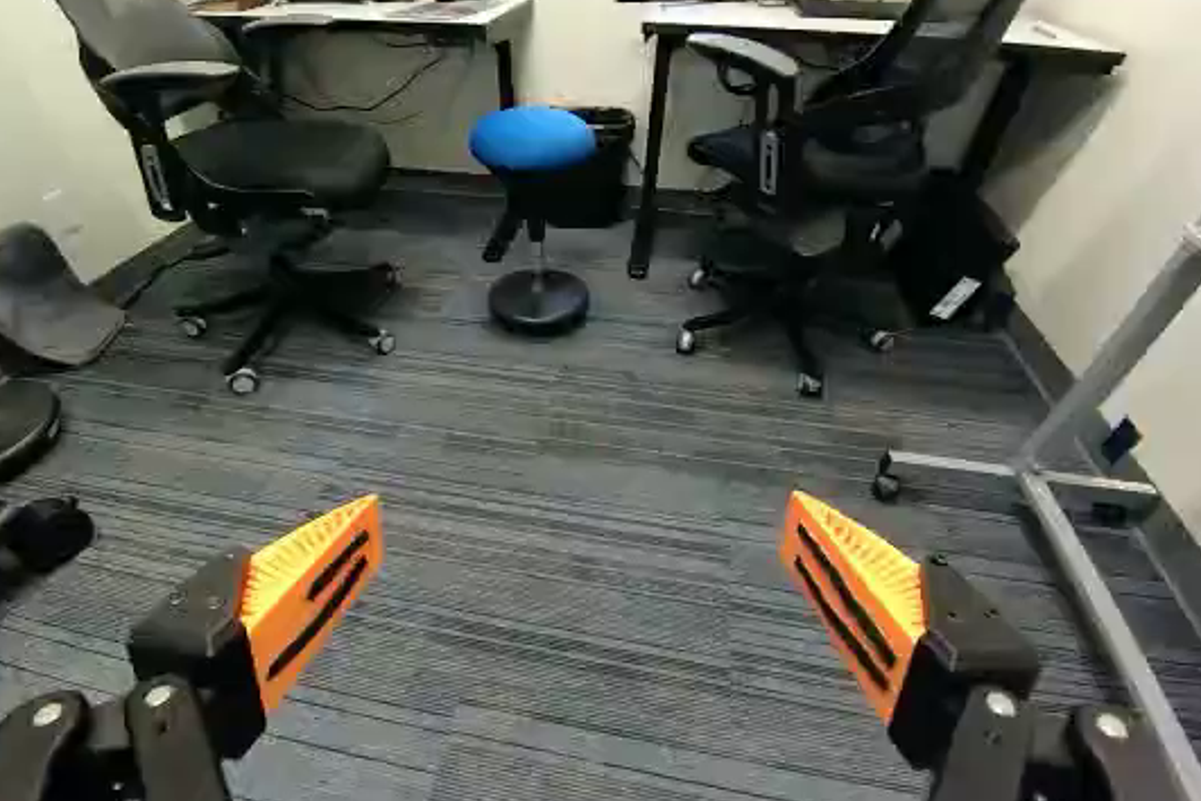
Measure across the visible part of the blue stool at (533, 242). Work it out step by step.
Physical span: about 60.6 cm
Edge pixels: (533, 107), (533, 333)
Apparent span = 333 - 107 = 226 px
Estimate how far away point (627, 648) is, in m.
0.974
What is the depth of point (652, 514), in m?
1.187
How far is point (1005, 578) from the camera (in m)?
1.070
